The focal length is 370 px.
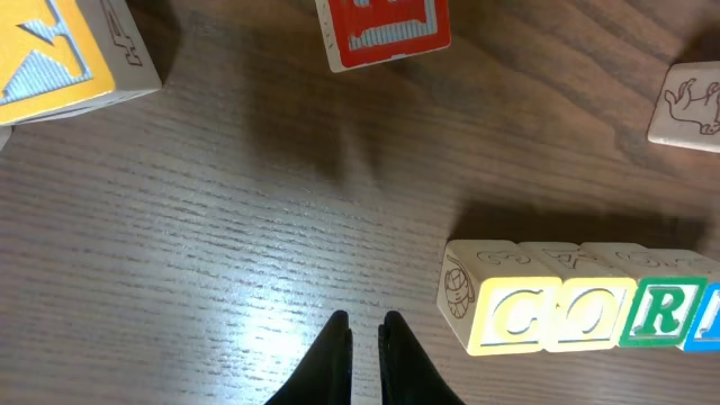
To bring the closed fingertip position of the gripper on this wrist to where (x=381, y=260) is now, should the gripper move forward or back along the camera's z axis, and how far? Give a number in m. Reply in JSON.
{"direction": "forward", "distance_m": 0.046}

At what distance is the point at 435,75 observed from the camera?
12.3 centimetres

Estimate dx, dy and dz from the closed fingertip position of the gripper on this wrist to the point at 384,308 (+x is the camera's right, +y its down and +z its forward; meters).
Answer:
(0.010, 0.009, 0.053)

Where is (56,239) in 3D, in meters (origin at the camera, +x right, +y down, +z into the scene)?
(-0.100, 0.012, 0.118)

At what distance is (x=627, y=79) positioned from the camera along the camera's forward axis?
5.33 inches

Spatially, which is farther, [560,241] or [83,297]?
[560,241]

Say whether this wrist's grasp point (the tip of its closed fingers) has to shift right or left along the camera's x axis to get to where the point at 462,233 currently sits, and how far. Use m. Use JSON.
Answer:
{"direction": "right", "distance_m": 0.040}

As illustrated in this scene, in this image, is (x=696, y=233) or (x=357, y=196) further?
(x=696, y=233)

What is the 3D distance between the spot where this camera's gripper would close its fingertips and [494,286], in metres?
0.049

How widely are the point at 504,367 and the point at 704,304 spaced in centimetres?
8.0

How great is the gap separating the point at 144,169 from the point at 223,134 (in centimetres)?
2.7

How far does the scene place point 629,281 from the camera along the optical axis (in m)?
0.126

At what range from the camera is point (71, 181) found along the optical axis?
114 millimetres

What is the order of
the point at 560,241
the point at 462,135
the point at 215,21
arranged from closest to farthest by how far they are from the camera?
the point at 215,21, the point at 462,135, the point at 560,241

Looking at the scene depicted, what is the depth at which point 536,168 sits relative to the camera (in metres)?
0.140

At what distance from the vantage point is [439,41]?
91 mm

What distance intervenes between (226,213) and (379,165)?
0.181 feet

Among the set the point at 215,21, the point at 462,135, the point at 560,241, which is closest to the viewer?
the point at 215,21

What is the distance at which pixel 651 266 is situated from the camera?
13.6 cm

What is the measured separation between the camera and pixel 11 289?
0.396 feet

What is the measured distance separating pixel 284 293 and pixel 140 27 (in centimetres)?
9.7

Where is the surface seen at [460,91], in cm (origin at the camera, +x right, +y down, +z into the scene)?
(3.4, -3.8, 12.6)

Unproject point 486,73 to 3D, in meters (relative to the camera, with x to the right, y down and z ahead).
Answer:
(0.043, -0.045, 0.126)

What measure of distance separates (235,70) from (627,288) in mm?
151

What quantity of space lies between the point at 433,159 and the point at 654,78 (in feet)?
0.298

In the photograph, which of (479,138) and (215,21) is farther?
(479,138)

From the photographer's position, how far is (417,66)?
0.121 metres
